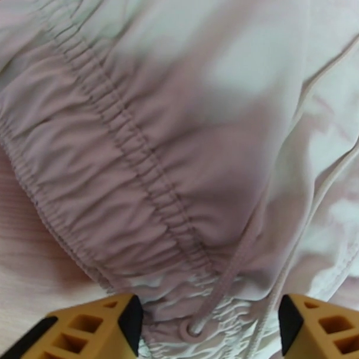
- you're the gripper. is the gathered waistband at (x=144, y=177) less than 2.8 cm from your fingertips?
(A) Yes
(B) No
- B
